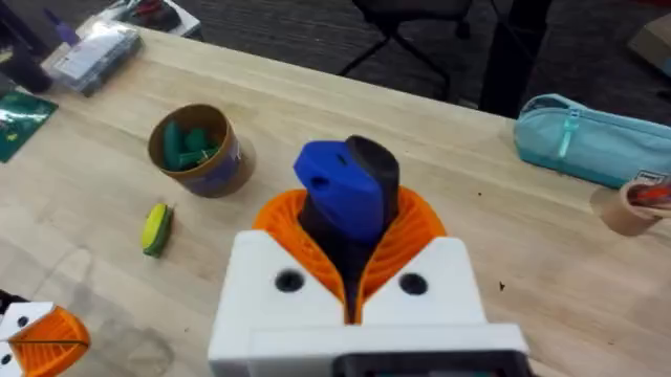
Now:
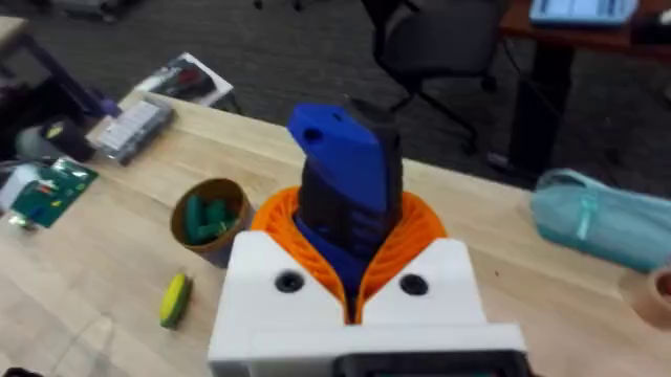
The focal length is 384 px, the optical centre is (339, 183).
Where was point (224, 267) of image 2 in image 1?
[207, 196]
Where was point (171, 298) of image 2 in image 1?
[152, 229]
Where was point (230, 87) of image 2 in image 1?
[197, 23]
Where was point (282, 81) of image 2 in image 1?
[249, 23]
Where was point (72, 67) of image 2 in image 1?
out of view
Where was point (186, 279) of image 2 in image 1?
[166, 209]
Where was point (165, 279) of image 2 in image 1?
[143, 208]
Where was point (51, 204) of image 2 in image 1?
[7, 138]
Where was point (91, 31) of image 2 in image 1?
out of view
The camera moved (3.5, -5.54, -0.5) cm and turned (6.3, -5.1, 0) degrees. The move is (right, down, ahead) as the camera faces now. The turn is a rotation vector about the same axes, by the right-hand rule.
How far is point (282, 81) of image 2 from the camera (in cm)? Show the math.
Match in image 1: (249, 23)
Lens distortion: small
Corrected for the turn = (249, 23) rotated by (-6.3, 5.1, 0) degrees = (287, 73)
Disparity in y = 73 - 81 = -8 px, too small to triangulate
Depth by eye ≈ 251.0 cm
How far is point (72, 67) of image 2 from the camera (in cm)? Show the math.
Match in image 1: out of view, so can't triangulate
Depth by eye ≈ 333.3 cm
